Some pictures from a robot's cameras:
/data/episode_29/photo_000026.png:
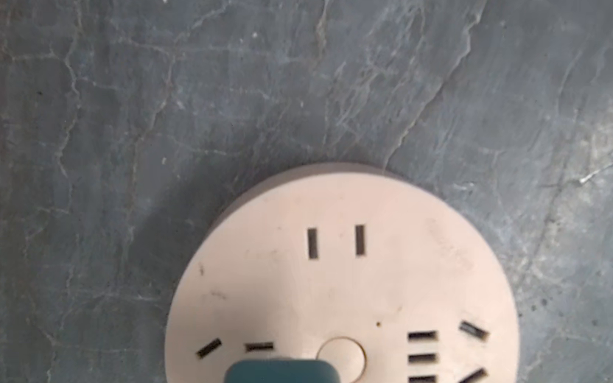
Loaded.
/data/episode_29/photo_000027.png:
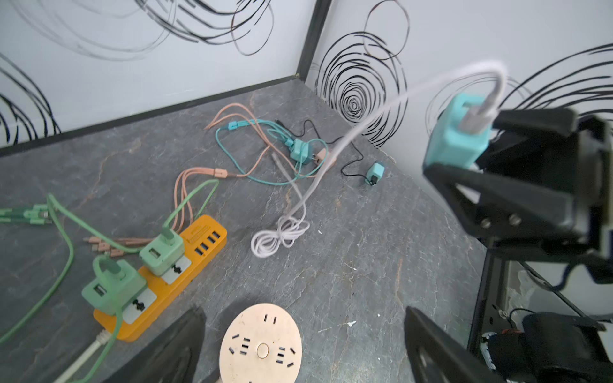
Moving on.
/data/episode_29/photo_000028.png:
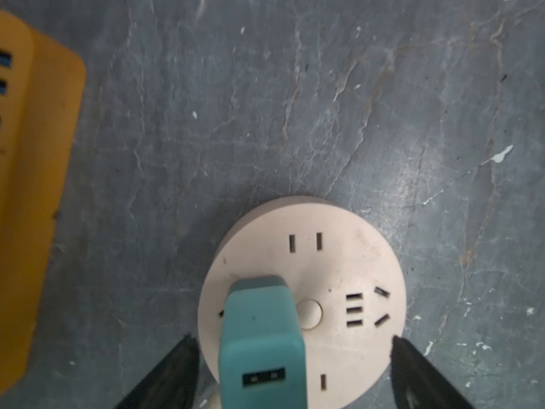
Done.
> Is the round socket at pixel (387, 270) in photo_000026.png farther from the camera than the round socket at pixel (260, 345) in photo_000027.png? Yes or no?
no
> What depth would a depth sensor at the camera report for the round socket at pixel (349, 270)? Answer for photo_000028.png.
around 12.3cm
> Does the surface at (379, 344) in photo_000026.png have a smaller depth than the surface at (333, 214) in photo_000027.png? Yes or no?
yes
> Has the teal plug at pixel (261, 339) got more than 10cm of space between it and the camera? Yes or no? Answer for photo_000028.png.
no
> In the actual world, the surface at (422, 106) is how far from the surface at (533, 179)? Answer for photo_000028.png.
around 9.0cm
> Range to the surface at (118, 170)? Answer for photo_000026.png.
around 15.5cm
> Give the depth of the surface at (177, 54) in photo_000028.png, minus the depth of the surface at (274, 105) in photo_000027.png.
-44.3cm
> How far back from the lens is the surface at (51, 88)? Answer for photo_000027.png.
around 33.7cm
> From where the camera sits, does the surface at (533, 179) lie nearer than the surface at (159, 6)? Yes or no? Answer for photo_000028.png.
no
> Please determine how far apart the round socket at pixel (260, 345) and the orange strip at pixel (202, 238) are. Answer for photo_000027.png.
around 15.5cm
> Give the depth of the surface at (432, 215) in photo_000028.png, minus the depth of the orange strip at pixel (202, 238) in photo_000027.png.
-15.5cm
